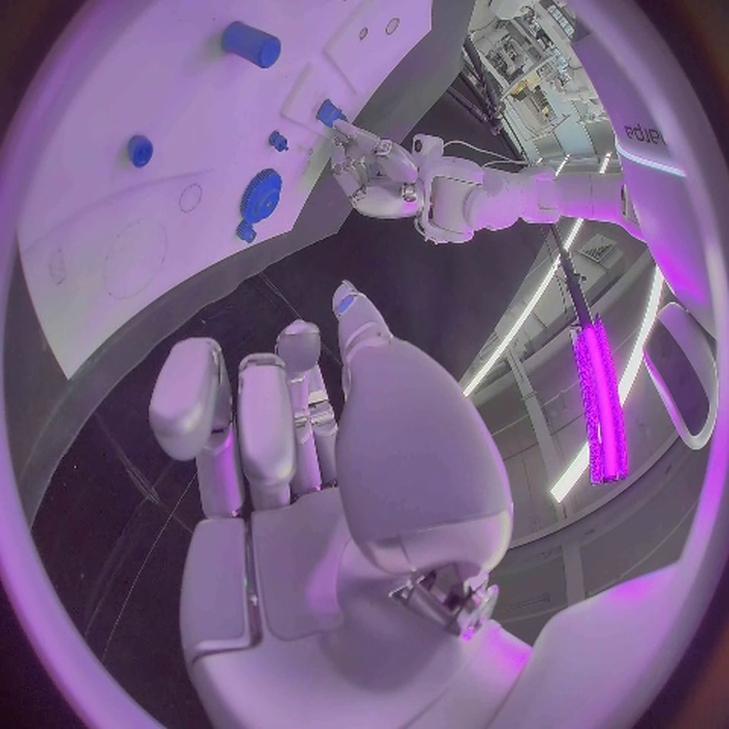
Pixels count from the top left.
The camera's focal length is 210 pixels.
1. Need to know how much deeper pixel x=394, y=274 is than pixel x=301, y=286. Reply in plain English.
Pixel x=394, y=274 is farther by 16.9 cm.
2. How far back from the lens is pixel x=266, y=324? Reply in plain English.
Maybe 77.6 cm.
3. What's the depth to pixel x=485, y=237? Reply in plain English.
Approximately 107.0 cm.
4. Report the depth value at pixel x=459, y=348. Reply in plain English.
The depth is 129.3 cm.
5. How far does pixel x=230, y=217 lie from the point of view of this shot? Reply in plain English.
About 18.9 cm.
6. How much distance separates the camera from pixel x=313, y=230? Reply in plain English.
Close to 51.7 cm.
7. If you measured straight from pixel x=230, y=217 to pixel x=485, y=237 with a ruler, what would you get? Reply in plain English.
My estimate is 140.4 cm.
